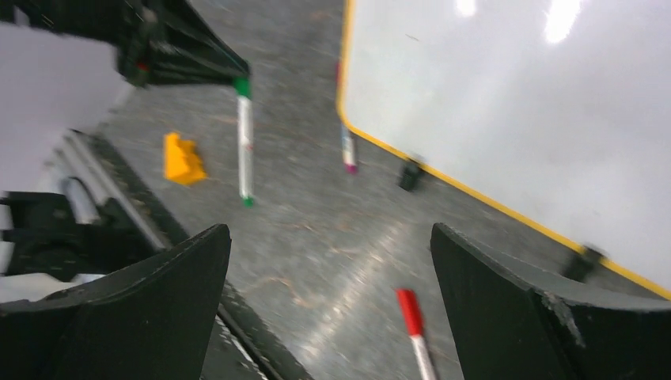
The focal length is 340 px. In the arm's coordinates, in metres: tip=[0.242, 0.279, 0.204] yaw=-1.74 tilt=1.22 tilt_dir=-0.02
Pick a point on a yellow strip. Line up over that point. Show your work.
Yellow strip: pixel (637, 279)
Where the gripper would land: (412, 267)
Error right in the image ≈ 0.158 m
Error up in the image ≈ -0.016 m
Image right, in the arm's axes = (cos(yaw), sin(yaw)) = (cos(-1.74), sin(-1.74)) = (-0.168, -0.986)
Image up, in the arm's axes = (-sin(yaw), cos(yaw)) = (0.986, -0.168)
Move = error right · image right + error up · image up = 0.158 · (-0.168, -0.986) + (-0.016) · (0.986, -0.168) = (-0.042, -0.153) m
Goal = tip + move = (0.242, 0.279) + (-0.042, -0.153) = (0.200, 0.126) m
Distance to move = √((-0.042)² + (-0.153)²) = 0.159 m
Lined up before moving (within 0.02 m)? 0.159 ≥ 0.02, so no
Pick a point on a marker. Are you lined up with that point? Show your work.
Marker: pixel (406, 297)
Where the gripper would land: (412, 267)
Error right in the image ≈ -0.006 m
Error up in the image ≈ -0.026 m
Image right, in the arm's axes = (cos(yaw), sin(yaw)) = (cos(-1.74), sin(-1.74)) = (-0.168, -0.986)
Image up, in the arm's axes = (-sin(yaw), cos(yaw)) = (0.986, -0.168)
Move = error right · image right + error up · image up = -0.006 · (-0.168, -0.986) + (-0.026) · (0.986, -0.168) = (-0.025, 0.010) m
Goal = tip + move = (0.242, 0.279) + (-0.025, 0.010) = (0.217, 0.289) m
Distance to move = √((-0.025)² + 0.010²) = 0.027 m
Lined up (within 0.02 m)? 0.027 ≥ 0.02, so no
